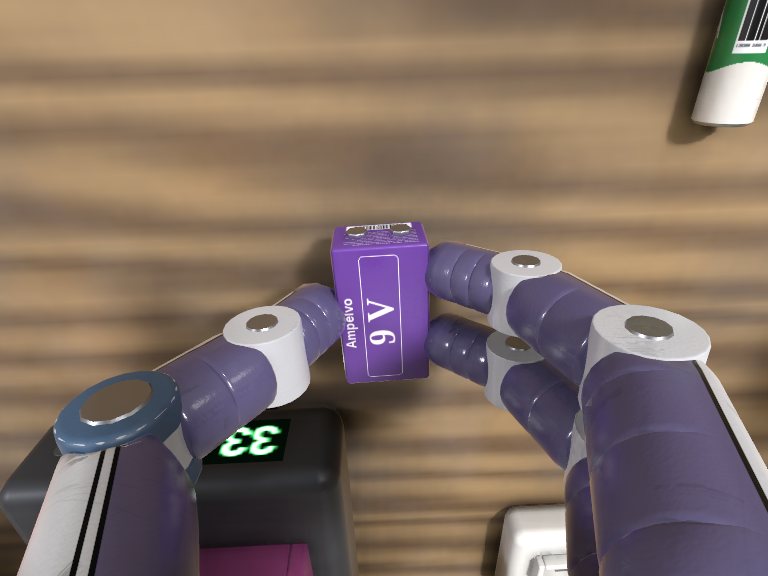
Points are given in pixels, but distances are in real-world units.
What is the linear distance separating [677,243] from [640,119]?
1.90 inches

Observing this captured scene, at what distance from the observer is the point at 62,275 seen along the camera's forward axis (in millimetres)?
150

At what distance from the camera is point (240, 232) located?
0.475 feet

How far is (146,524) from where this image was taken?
0.059 meters

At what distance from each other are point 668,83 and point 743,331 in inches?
4.22

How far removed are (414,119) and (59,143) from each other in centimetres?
10.6

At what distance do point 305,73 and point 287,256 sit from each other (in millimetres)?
58

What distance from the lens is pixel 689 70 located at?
126 mm

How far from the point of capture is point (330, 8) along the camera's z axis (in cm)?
11.5

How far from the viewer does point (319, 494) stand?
15.1 centimetres

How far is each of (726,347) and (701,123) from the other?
0.100 meters

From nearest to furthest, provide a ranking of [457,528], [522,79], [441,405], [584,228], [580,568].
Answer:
[580,568]
[522,79]
[584,228]
[441,405]
[457,528]

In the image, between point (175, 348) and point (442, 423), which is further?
point (442, 423)

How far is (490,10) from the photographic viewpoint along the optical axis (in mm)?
117

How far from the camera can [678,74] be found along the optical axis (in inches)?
4.97

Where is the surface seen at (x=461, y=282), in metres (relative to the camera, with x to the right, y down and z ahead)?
(0.019, -0.001, 0.109)

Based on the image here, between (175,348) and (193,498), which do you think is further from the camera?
(175,348)

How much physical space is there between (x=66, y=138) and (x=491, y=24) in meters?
0.126

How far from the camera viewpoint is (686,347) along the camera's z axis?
6.8 centimetres

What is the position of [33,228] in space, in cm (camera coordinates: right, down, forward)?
(-11.4, -1.9, 14.2)

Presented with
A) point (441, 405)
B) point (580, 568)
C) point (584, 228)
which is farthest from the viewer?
point (441, 405)

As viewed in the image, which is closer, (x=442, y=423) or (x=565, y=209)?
(x=565, y=209)

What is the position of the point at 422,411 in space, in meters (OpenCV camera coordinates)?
(0.017, 0.053, 0.187)
